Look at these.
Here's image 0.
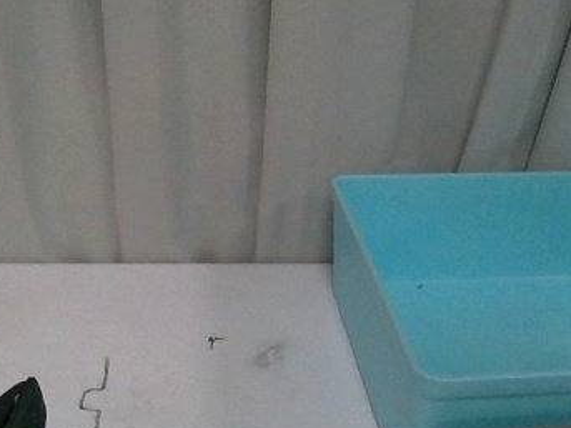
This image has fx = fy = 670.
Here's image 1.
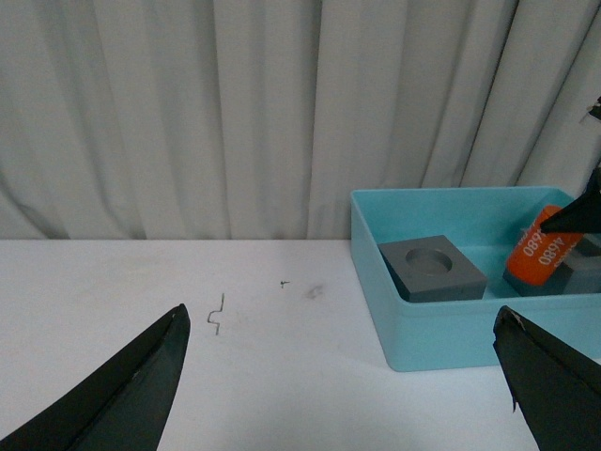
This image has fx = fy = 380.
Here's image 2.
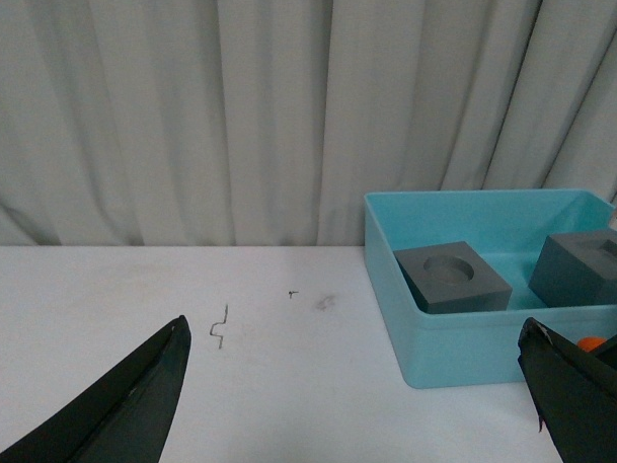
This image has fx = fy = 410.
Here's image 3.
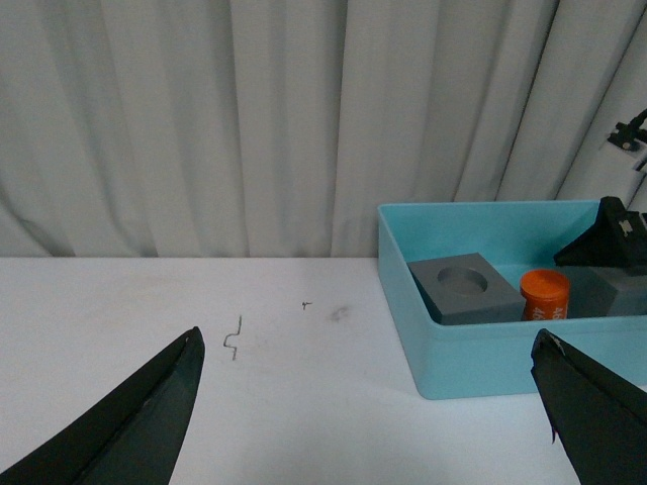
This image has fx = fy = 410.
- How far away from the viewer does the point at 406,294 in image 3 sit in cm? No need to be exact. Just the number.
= 41
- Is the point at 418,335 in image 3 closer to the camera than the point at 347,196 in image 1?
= Yes
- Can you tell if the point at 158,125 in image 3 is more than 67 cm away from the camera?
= No
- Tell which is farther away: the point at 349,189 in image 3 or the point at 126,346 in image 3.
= point at 349,189 in image 3
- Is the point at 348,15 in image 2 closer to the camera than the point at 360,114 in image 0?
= Yes
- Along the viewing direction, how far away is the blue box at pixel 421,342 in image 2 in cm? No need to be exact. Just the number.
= 35
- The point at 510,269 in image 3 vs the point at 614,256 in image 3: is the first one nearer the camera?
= No
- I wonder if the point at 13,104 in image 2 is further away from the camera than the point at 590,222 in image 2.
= No
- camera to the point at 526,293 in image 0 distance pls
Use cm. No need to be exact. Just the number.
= 58
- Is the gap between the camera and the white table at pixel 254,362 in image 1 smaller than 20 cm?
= No
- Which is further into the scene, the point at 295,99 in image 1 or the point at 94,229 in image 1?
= point at 94,229 in image 1
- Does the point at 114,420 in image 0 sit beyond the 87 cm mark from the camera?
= No
